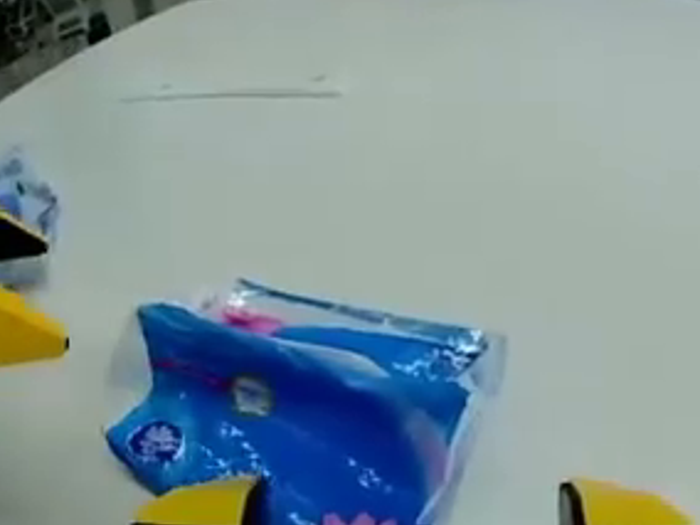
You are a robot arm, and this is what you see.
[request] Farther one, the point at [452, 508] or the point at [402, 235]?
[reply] point at [402, 235]
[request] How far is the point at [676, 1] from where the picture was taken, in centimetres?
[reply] 63.8
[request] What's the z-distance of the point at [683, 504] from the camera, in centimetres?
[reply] 13.3
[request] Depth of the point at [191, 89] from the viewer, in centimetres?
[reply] 52.7
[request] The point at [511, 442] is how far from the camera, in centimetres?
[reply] 16.9
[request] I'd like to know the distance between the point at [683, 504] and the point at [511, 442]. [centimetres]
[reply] 6.6
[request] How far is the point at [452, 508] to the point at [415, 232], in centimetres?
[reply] 14.9
